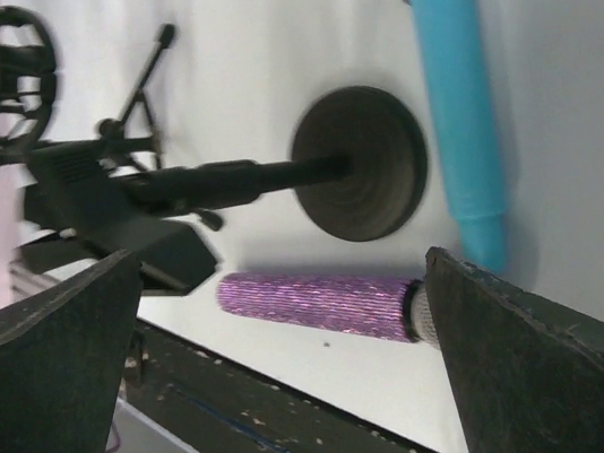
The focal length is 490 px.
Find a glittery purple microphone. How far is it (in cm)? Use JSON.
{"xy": [355, 304], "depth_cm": 32.2}
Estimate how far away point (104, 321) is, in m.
0.116
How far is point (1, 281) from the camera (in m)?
0.835
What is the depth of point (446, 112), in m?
0.273
